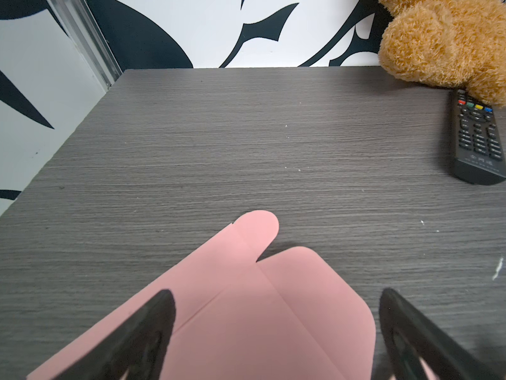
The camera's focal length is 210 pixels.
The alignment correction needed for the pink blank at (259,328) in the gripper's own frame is 0.01 m left and 0.06 m down.
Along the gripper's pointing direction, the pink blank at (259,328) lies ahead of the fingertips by 0.02 m.
